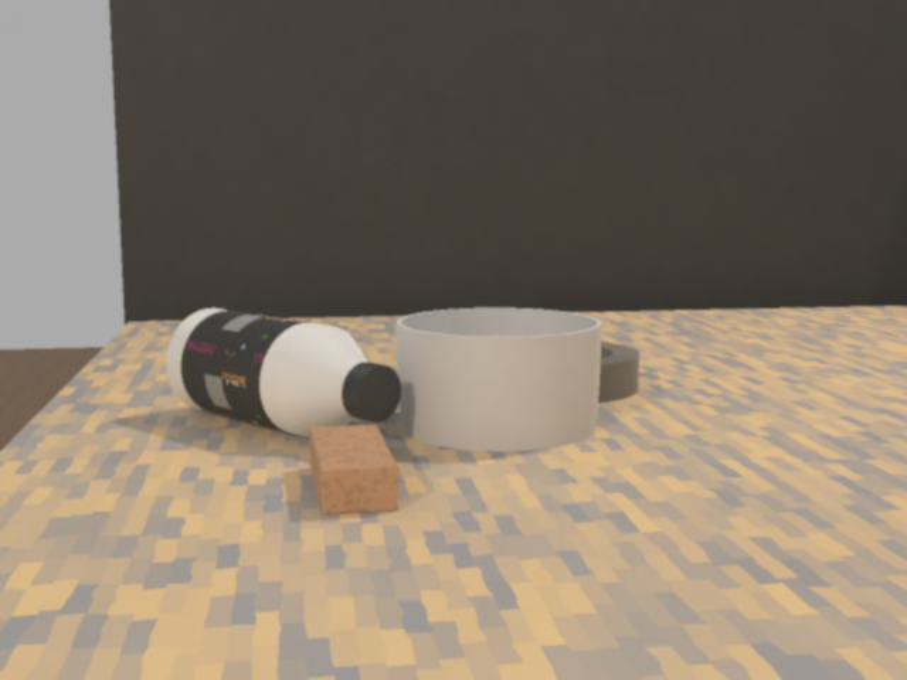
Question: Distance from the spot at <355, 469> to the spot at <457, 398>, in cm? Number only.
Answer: 11.6

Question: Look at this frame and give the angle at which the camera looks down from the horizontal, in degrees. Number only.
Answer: 9

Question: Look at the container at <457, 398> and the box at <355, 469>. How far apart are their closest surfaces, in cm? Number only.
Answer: 4.6

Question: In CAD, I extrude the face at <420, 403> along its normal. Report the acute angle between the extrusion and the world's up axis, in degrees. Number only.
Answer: 87

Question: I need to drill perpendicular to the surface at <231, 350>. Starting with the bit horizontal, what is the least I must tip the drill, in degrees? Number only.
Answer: 30

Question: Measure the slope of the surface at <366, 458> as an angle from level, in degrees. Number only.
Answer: 0

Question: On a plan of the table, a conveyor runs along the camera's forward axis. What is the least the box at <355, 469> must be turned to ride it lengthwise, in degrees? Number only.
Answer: 11

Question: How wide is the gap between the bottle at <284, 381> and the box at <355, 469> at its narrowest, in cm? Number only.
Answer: 1.5

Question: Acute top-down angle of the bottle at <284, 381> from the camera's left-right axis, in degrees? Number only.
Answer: 43

